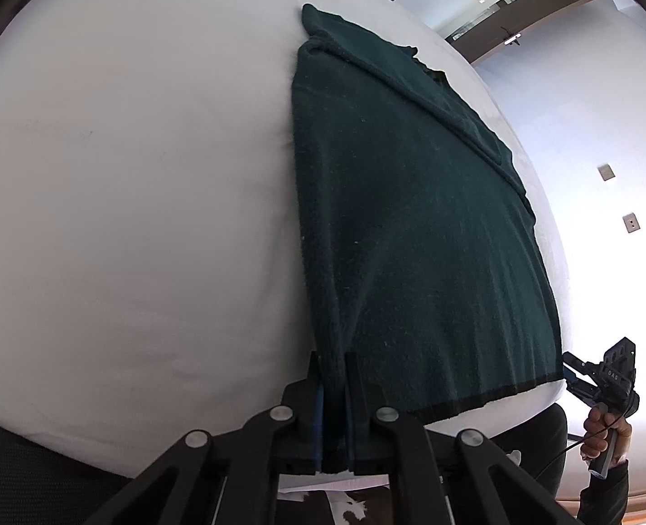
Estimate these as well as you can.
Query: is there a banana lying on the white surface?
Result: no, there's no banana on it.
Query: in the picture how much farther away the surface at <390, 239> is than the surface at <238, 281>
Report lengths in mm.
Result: 30
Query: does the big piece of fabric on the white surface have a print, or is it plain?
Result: plain, no print
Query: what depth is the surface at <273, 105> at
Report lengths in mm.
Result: 176
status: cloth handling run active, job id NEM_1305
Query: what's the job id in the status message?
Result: NEM_1305
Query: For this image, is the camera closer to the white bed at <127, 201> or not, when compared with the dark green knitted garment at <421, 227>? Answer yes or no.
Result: Yes.
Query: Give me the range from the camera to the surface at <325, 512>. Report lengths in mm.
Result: 106
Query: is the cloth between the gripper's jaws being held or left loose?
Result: held by the jaws
